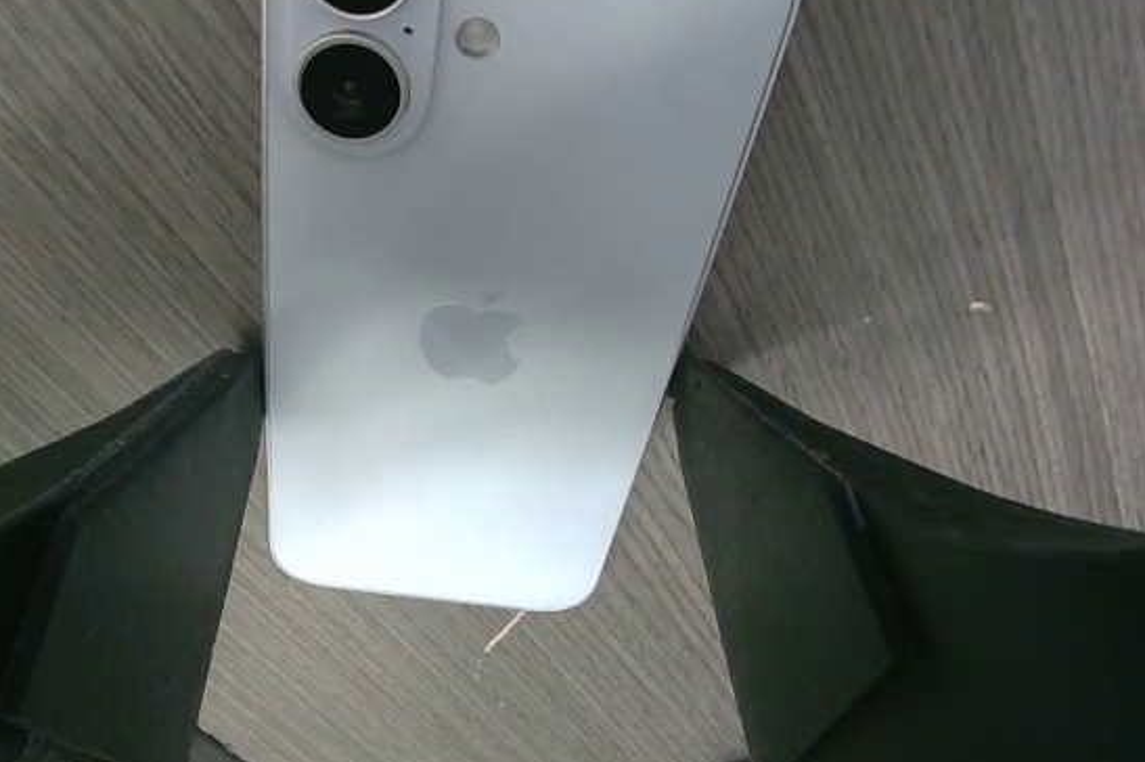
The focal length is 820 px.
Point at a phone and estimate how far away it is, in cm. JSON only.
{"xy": [522, 55], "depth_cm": 11.2}
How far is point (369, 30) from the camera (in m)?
0.111
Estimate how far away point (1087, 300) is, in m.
0.138
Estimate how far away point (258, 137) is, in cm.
12.8
